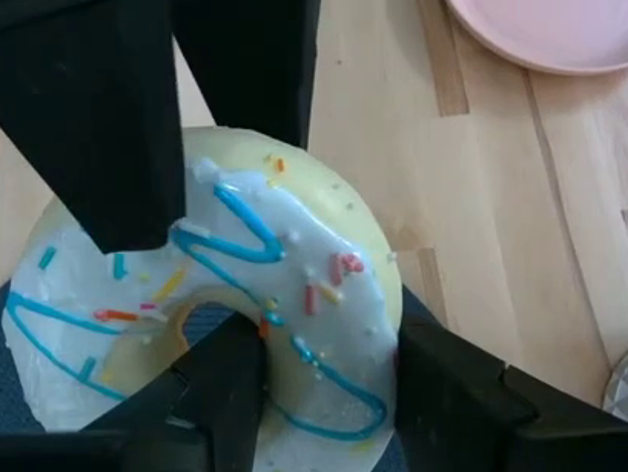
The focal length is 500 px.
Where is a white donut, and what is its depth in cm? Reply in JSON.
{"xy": [275, 252], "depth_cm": 8.2}
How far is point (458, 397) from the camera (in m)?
0.070
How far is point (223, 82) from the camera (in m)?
0.118
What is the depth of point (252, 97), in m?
0.116
